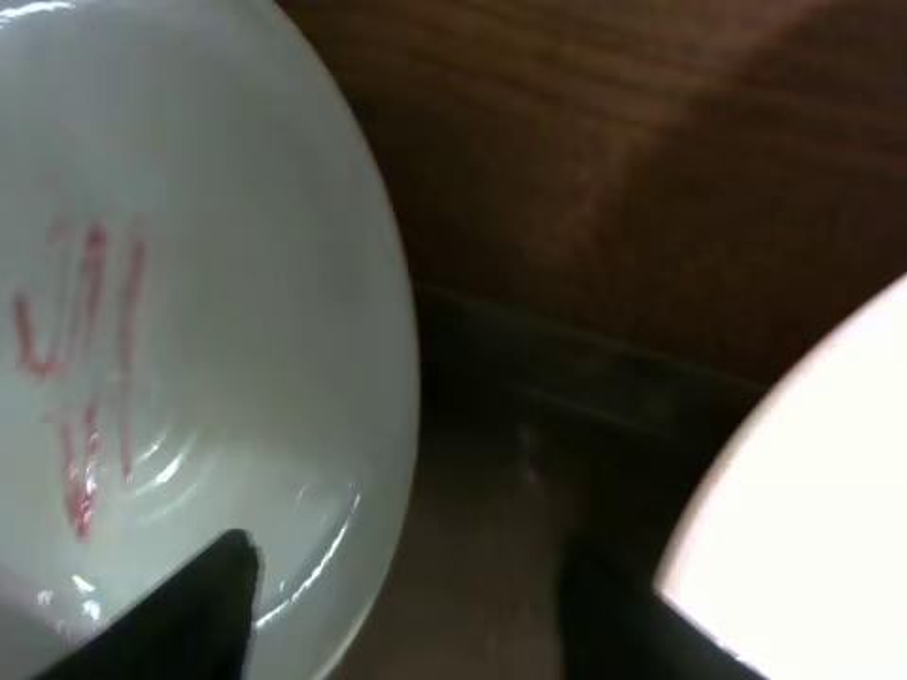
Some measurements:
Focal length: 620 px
Looking down from my wrist, is the pale round shallow plate near (112, 346) off to my left? Yes or no? Yes
How far vertically does the pale round shallow plate near (112, 346) sit from the gripper's forward line, in the gripper's own frame (metres)? 0.012 up
depth from camera for the pale round shallow plate near (112, 346)
I need it in metres. Just the number. 0.138
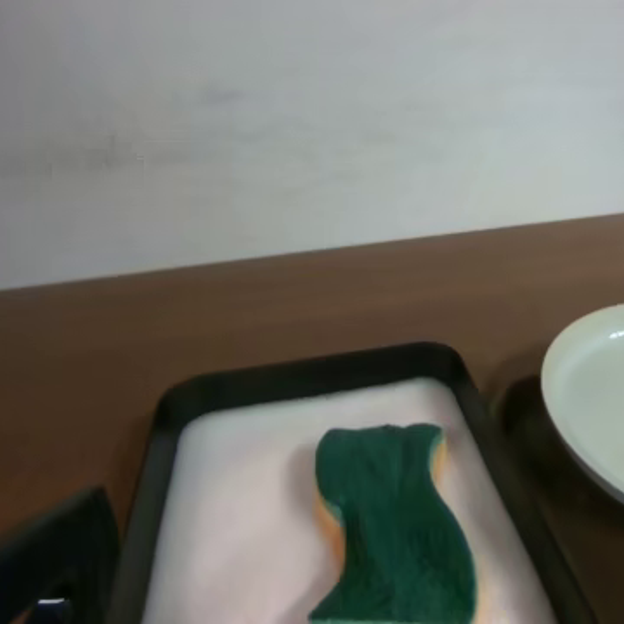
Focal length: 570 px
How far vertically does the green sponge sit from the gripper's forward line, in the gripper's own frame (metres)? 0.136 down
depth from camera for the green sponge
I need it in metres. Just the number. 0.243
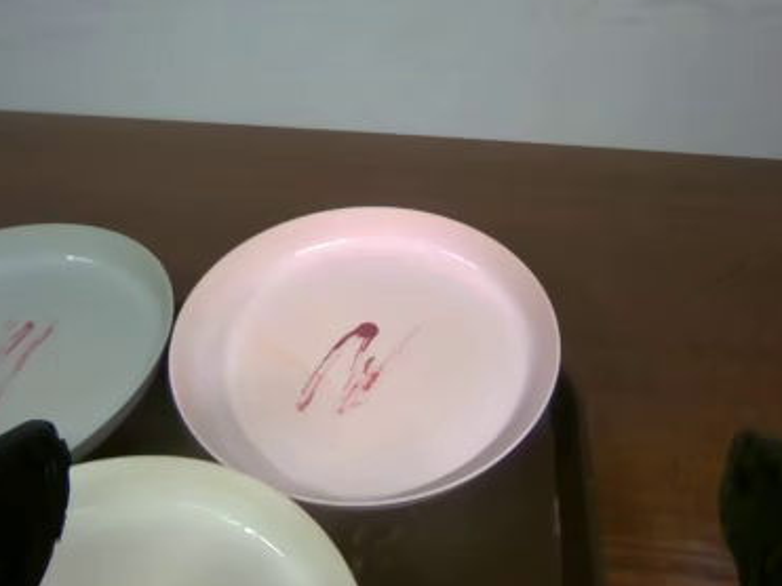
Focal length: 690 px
depth from camera for the pale round shallow plate near (365, 357)
I need it in metres. Just the number. 0.346
